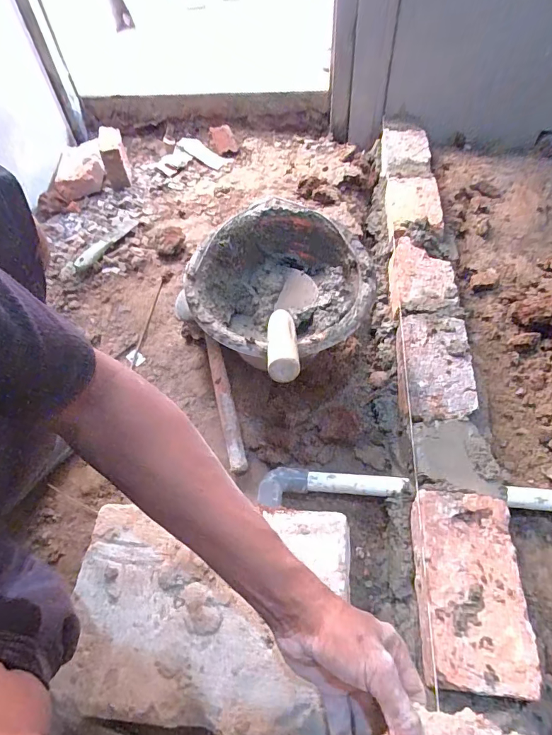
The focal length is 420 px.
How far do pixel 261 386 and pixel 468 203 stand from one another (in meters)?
0.624

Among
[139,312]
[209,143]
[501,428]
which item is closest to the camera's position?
[501,428]

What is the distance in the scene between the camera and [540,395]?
0.643 m

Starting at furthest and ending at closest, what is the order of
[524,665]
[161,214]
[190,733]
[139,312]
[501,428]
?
[161,214] > [139,312] > [501,428] > [190,733] > [524,665]

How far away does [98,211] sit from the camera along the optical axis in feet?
3.322

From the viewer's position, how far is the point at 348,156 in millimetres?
1050

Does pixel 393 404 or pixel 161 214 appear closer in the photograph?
pixel 393 404

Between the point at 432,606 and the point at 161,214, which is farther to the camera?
the point at 161,214

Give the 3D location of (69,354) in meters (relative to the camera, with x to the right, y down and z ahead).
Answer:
(-0.137, -0.009, 0.275)

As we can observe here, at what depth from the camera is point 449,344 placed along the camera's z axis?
2.110ft

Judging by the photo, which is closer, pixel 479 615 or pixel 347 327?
pixel 479 615

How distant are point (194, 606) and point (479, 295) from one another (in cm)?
68.9

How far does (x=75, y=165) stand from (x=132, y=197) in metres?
0.191

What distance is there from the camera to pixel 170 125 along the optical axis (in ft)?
3.860

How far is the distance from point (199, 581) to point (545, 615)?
1.363ft

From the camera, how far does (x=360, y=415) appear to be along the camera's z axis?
0.645 metres

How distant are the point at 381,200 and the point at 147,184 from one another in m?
0.619

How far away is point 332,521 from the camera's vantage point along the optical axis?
446 millimetres

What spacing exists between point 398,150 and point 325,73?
385 millimetres

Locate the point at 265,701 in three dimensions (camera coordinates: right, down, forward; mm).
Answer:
(-10, 302, 376)

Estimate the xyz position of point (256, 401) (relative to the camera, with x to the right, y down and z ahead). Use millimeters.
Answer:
(-31, 55, 666)

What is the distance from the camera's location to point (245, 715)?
1.227 ft

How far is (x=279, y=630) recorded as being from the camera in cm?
32.6
